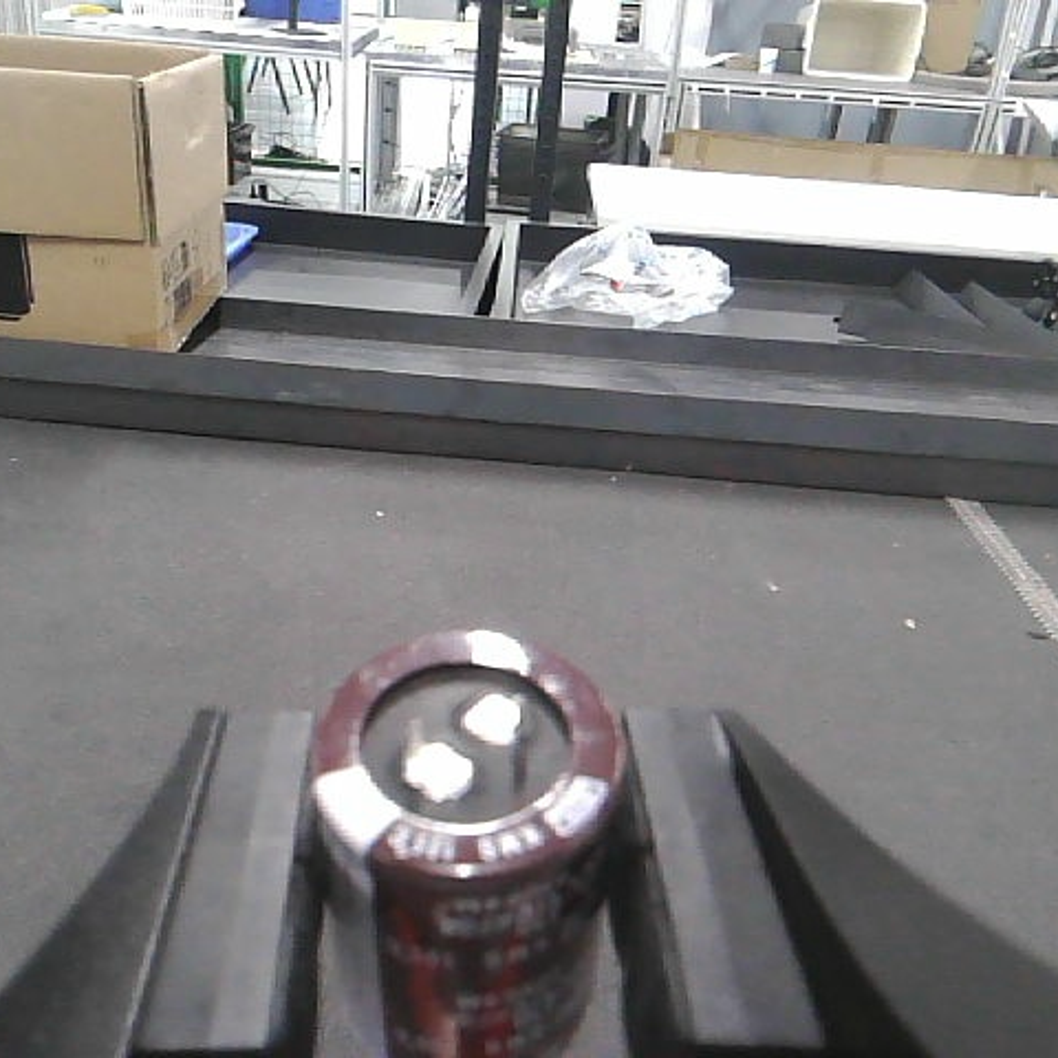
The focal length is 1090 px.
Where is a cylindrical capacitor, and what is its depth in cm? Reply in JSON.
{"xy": [474, 871], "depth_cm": 9.1}
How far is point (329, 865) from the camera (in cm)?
9.4
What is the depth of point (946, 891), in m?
0.55
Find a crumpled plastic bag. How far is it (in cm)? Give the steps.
Pixel: (624, 274)
Edges: (545, 266), (733, 288)
Apparent size = √((733 - 545)² + (288 - 266)²) = 189 px
Physical size ≈ 28.2 cm
Distance from the camera = focal length · physical size / apparent size = 1090 · 28.2 / 189 = 162.6 cm
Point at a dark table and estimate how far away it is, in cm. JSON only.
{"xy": [27, 596], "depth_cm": 72.9}
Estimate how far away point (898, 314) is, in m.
1.49
